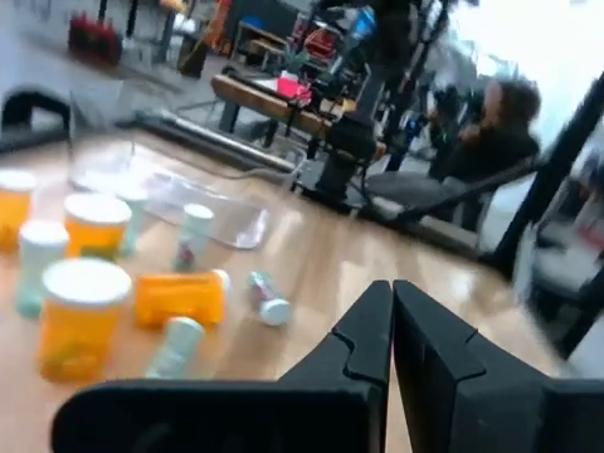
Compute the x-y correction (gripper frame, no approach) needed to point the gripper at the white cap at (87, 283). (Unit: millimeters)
left 174, down 58

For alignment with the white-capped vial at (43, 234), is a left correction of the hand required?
yes

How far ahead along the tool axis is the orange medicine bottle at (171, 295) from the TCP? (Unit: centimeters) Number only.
19.2

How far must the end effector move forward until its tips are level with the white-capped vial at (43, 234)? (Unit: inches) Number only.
6.2

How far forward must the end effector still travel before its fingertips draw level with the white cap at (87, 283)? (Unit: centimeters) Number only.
12.0

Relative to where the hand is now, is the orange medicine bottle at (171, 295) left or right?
left

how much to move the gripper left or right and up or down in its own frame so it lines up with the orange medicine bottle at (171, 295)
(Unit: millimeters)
left 162, down 105

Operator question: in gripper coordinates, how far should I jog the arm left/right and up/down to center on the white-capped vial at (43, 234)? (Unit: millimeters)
left 225, down 41

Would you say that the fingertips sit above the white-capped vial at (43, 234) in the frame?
no

